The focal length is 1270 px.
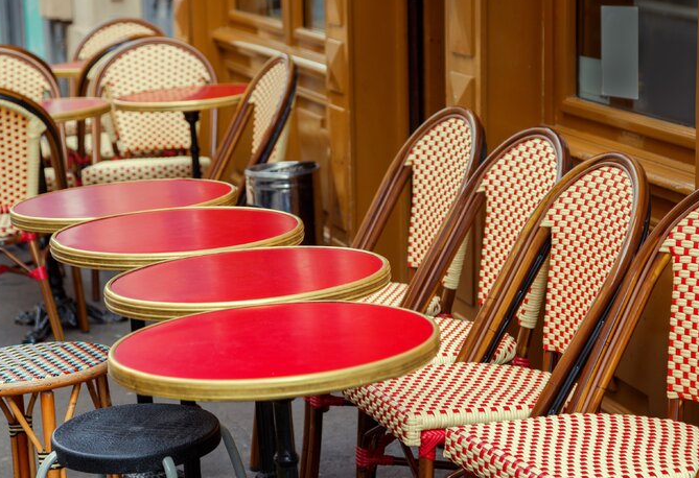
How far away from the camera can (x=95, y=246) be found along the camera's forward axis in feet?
10.6

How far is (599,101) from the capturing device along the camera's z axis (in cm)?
400

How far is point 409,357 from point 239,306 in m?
0.51

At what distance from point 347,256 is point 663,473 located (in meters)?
1.02

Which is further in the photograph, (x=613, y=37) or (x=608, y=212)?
(x=613, y=37)

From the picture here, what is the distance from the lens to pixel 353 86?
5.41 m

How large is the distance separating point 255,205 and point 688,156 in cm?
250

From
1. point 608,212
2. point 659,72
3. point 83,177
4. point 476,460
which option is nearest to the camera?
point 476,460

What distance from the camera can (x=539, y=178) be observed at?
344 centimetres

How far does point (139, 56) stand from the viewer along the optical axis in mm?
6551

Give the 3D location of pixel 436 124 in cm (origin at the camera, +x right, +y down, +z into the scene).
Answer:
(26, -35, 385)

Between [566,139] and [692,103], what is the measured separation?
0.66 metres

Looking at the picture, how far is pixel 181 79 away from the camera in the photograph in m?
6.61

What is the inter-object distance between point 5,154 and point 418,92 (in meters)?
1.78

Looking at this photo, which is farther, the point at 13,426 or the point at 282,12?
the point at 282,12

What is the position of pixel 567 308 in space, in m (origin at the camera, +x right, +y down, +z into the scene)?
(0.56, 0.18, 3.23)

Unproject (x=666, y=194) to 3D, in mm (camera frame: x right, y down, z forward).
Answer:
(860, -121, 3444)

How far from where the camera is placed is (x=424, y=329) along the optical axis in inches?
98.5

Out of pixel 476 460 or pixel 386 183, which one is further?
pixel 386 183

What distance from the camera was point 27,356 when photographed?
3339 millimetres

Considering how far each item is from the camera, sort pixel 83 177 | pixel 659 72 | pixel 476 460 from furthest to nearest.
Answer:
pixel 83 177
pixel 659 72
pixel 476 460

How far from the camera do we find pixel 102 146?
268 inches

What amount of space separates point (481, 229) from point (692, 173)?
121cm
